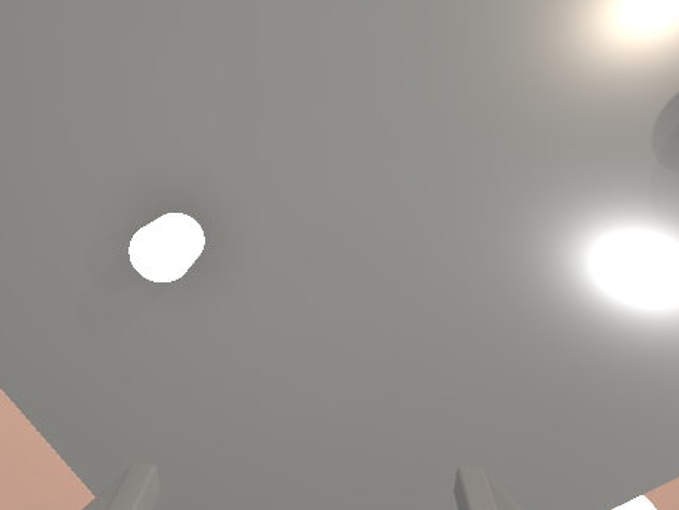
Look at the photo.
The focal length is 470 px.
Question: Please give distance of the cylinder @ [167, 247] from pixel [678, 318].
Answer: about 365 mm

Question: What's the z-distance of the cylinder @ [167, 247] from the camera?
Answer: about 268 mm

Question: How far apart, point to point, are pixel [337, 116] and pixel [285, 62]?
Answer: about 43 mm

